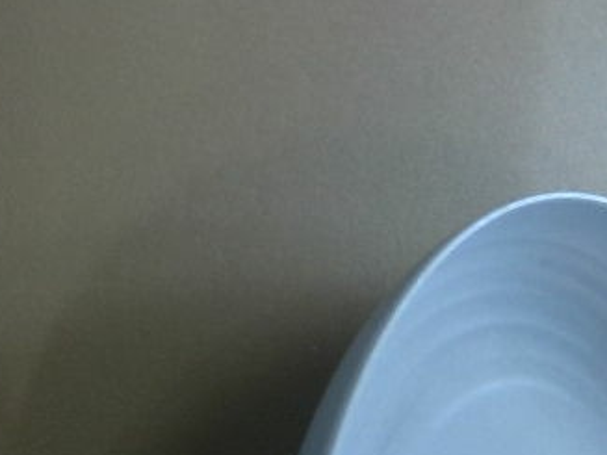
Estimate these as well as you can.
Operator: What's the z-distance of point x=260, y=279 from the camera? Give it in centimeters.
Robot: Approx. 21.6cm
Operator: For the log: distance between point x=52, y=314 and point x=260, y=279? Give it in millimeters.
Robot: Approx. 54mm
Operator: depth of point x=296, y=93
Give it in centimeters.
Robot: Approx. 22.9cm
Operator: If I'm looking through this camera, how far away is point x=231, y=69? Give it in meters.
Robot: Approx. 0.219m
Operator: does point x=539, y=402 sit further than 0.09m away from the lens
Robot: Yep
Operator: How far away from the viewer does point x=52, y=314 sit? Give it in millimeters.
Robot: Approx. 186mm
